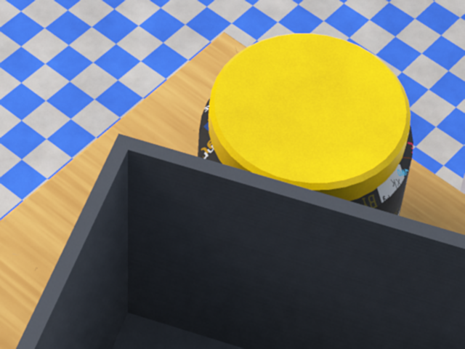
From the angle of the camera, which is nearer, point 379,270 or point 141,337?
point 379,270

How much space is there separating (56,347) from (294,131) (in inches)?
5.18

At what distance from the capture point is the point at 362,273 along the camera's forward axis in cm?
65.2

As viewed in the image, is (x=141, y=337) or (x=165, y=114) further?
(x=165, y=114)

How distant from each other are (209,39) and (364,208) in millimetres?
1417

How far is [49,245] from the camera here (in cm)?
75.5

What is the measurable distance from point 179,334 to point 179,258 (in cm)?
5.4

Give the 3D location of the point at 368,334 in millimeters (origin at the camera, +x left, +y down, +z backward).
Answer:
(-56, 65, -683)

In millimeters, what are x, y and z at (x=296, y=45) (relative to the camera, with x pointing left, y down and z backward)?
(-27, -54, -694)

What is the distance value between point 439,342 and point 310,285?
2.25 inches

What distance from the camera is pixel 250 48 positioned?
2.269ft

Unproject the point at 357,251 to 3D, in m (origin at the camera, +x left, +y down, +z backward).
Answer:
(-0.048, 0.030, -0.641)

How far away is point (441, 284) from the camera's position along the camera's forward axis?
0.641 m

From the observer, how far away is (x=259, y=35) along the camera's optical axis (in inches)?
80.26

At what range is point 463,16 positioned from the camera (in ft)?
6.809

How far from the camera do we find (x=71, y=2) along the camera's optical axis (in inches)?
80.95

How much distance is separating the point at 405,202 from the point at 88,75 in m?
1.241

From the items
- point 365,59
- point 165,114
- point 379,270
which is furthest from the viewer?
point 165,114

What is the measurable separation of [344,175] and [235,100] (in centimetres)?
5.6

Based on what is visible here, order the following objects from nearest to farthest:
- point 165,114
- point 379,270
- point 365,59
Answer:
point 379,270, point 365,59, point 165,114

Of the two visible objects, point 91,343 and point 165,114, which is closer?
point 91,343

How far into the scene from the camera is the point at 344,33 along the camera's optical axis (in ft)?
6.719

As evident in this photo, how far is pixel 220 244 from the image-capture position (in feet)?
2.191
